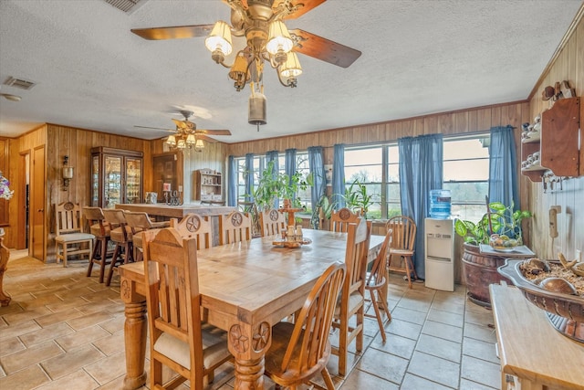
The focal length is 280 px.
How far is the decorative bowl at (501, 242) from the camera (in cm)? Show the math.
Edges: (489, 240), (517, 245)
Real span ≈ 32.1 cm
Apparent span = √((517 − 489)² + (245 − 240)²) = 28 px
Distance = focal length × real span / apparent span = 280 × 32.1 / 28 = 321.0 cm
